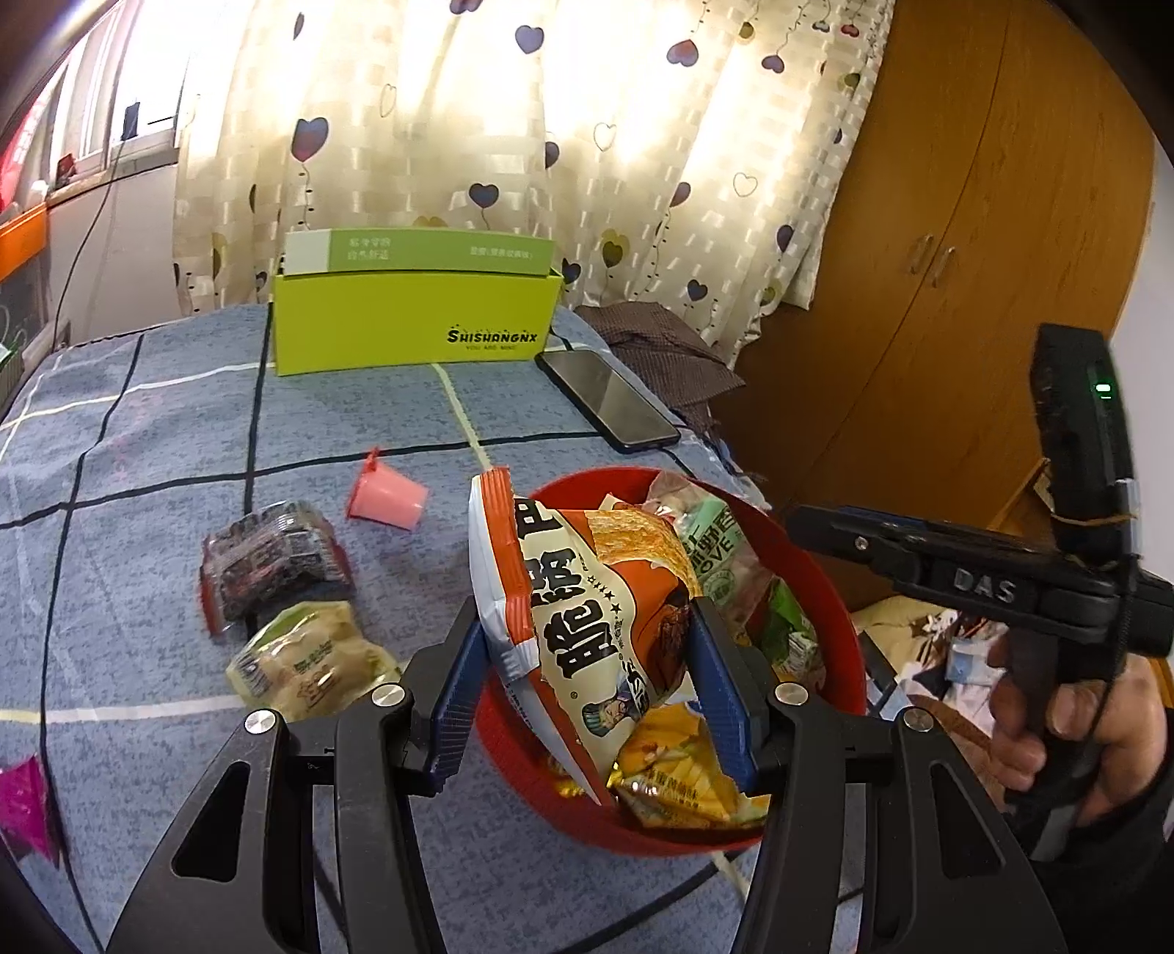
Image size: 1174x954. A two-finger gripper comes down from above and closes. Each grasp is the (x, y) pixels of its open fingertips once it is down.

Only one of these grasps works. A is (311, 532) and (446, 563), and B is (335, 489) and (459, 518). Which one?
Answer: B

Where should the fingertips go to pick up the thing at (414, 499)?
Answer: [[379, 552], [398, 462]]

